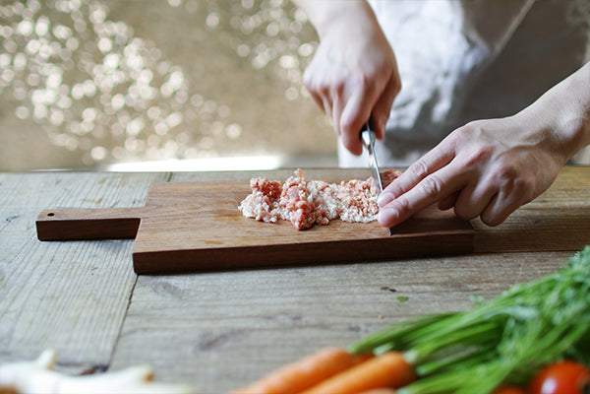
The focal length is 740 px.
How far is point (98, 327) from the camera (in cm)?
58.1
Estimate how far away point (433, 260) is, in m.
0.67
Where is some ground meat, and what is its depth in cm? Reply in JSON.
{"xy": [313, 201], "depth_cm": 70.2}
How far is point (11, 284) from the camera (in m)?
0.63
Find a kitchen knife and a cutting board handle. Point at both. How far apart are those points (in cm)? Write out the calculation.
Kitchen knife: pixel (373, 157), depth: about 72.8 cm
Cutting board handle: pixel (89, 224), depth: about 68.9 cm
Gap across the image: about 27.6 cm
Depth gap = 72.8 - 68.9 = 3.9 cm
Total distance = sqrt(gap across the image^2 + depth gap^2) = sqrt(27.6^2 + 3.9^2) = 27.9 cm
